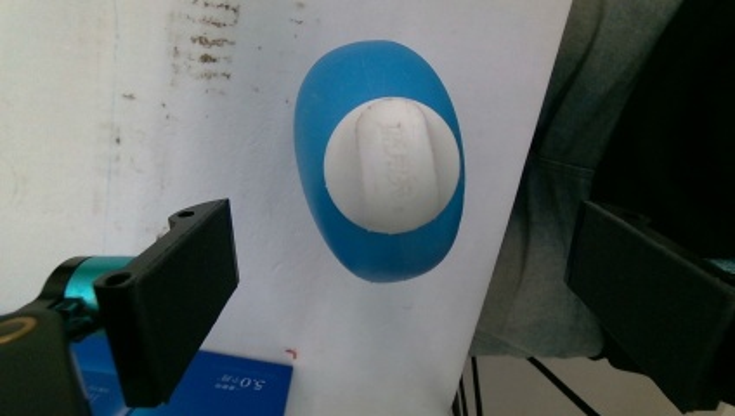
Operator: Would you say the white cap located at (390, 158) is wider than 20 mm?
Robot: Yes
